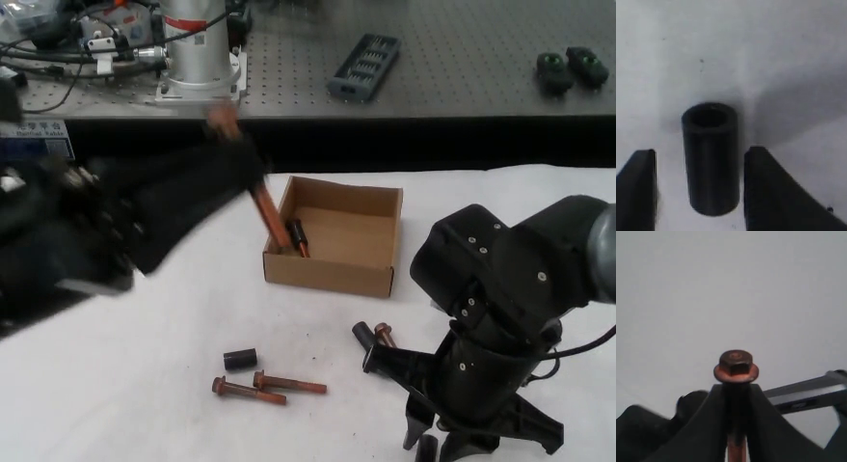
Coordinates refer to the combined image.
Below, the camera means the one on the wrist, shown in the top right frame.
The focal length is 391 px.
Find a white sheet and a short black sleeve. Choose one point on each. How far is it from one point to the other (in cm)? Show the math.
White sheet: at (820, 11), depth ~ 11.4 cm
Short black sleeve: at (713, 168), depth ~ 12.4 cm
Gap across the image ~ 5.7 cm
Depth gap = 12.4 - 11.4 = 1.0 cm
Distance = sqrt(gap across the image**2 + depth gap**2) = sqrt(5.7**2 + 1.0**2) = 5.8 cm
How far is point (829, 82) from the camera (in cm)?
12.2
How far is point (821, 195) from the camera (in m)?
0.142
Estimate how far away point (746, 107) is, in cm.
13.2
